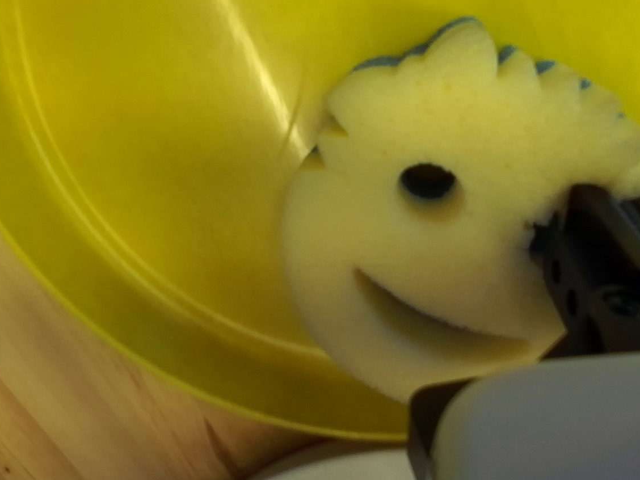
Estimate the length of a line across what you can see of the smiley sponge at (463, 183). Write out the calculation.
Physical size: about 10.4 cm
Opposite edges: (348, 371), (539, 61)
Apparent size = sqrt((539 - 348)^2 + (371 - 61)^2) = 364 px
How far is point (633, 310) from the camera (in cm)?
11.1
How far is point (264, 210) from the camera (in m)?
0.200
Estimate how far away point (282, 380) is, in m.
0.211
